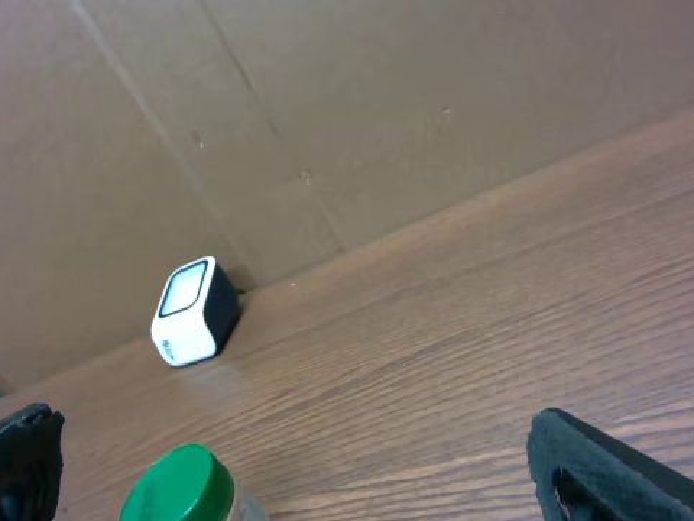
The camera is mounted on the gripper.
- Depth estimate for point <321, 181>, please. Roughly is fine.
- 24 inches
- What's the difference between how far point <15, 170> is and how far point <151, 29> is from the camera? Roughly is fine.
- 4 inches
- Could you check which is nearer to the camera, point <321, 188> or point <258, 478>?
- Point <258, 478>
- Along the viewing direction, how far away is point <568, 65>? Roughly is fine.
- 21 inches
- distance from camera to point <450, 371>? Roughly is fine.
- 15 inches
- How far off is point <321, 181> from point <15, 170>? Roughly is fine.
- 18 inches
- Work out how far point <258, 478> is from point <321, 188>. Roughly is fine.
- 15 inches
